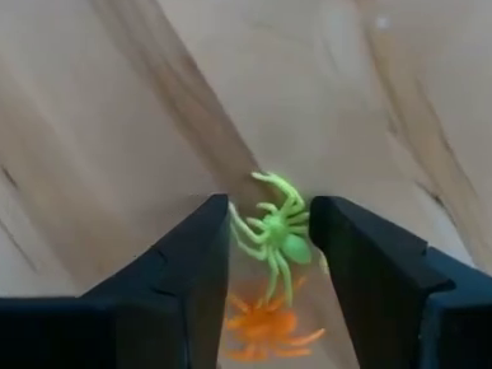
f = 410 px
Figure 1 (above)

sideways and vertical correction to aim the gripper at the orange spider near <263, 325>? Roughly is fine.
left by 6 millimeters / down by 28 millimeters

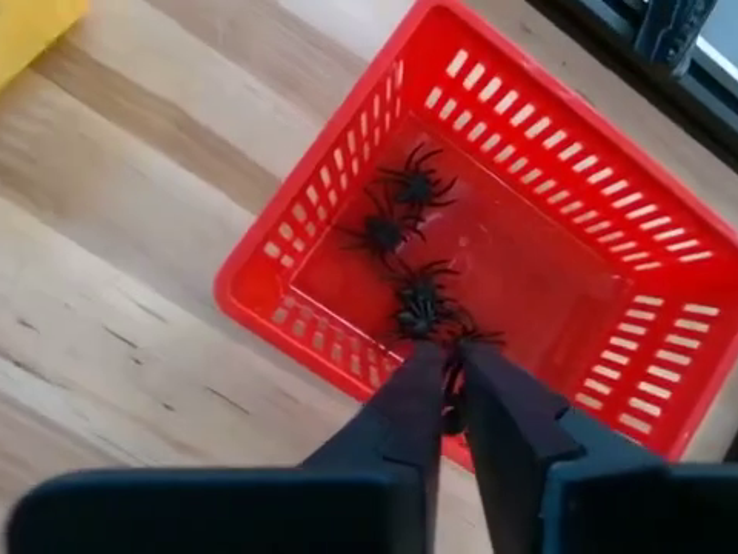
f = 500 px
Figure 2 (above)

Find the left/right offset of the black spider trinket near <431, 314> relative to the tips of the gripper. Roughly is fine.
left by 3 millimeters

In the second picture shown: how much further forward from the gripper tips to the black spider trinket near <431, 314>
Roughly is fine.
87 millimeters

